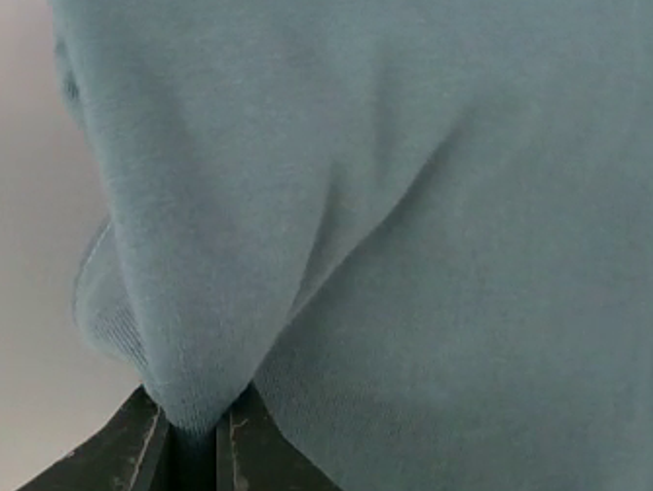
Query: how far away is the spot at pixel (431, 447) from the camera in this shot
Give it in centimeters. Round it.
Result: 19 cm
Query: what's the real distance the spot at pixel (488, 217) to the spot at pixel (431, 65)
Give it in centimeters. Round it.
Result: 4 cm
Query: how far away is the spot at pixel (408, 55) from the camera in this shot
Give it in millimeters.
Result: 208 mm
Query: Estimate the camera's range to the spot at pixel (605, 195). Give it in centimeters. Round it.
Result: 23 cm
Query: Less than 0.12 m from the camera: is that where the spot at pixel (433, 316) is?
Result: no
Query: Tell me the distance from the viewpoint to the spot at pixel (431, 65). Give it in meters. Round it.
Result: 0.21 m
